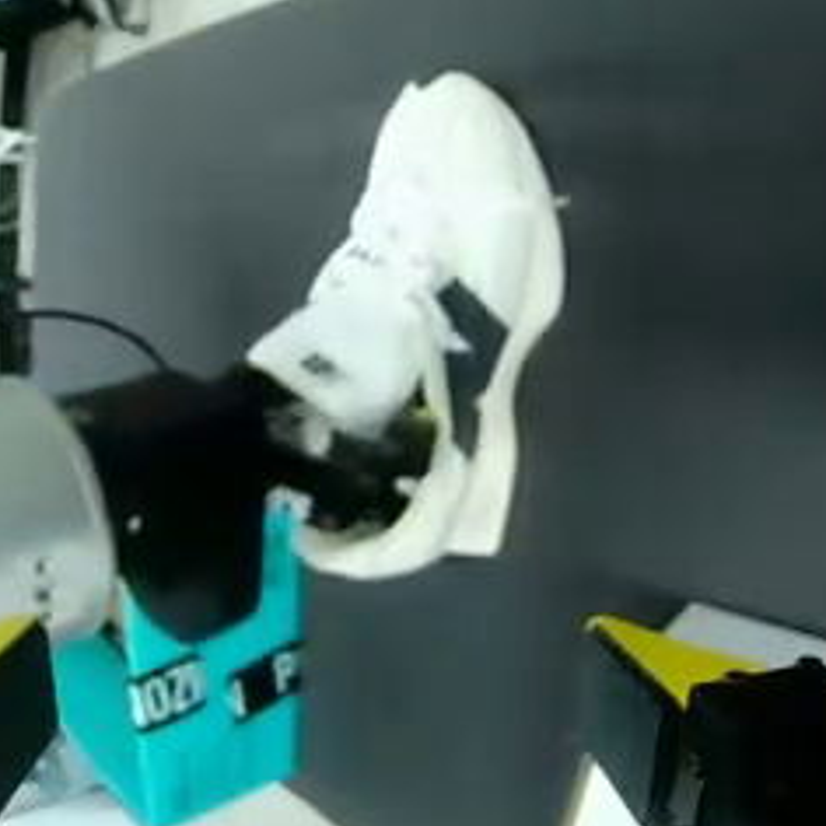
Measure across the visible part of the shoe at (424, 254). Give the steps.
Real span ≈ 28.4 cm
Edges: (344, 575), (468, 79)
Apparent span = √((468 − 344)² + (575 − 79)²) = 511 px
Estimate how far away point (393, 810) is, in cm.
52.5
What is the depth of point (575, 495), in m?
0.394
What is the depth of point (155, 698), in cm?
49.8
